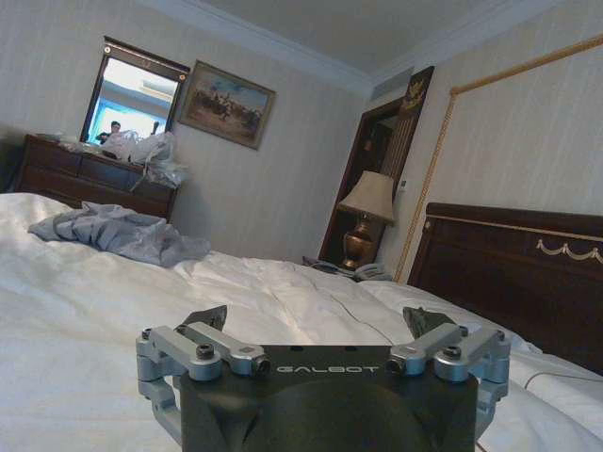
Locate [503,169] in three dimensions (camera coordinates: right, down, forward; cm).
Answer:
(106.2, -30.7, 188.4)

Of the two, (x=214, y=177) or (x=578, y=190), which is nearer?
(x=578, y=190)

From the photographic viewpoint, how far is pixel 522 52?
6.506 feet

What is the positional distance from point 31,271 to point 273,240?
3172mm

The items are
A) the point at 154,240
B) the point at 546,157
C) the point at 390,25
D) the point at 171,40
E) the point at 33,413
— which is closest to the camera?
the point at 33,413

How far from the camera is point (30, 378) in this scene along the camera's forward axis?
1.475 feet

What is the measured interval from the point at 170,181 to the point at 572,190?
2698mm

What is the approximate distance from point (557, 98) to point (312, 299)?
1552 millimetres

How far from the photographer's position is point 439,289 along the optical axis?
204.0cm

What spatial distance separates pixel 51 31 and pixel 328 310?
11.956ft

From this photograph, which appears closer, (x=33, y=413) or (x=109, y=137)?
(x=33, y=413)

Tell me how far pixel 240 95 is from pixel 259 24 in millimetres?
679

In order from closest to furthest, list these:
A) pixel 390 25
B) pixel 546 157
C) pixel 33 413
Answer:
1. pixel 33 413
2. pixel 546 157
3. pixel 390 25

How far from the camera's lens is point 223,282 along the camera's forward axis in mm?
1191

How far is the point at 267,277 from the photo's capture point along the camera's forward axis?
143.1 cm

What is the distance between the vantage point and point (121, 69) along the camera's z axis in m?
3.297

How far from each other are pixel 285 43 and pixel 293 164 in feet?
3.929

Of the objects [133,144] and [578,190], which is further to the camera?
[133,144]

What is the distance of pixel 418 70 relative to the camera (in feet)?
9.991

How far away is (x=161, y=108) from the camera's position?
11.261 feet

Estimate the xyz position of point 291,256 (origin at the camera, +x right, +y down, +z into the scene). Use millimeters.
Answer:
(-58, 300, 3970)

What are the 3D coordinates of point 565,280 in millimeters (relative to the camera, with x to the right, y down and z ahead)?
(1014, 194, 1378)

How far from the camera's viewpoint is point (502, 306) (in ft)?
5.310
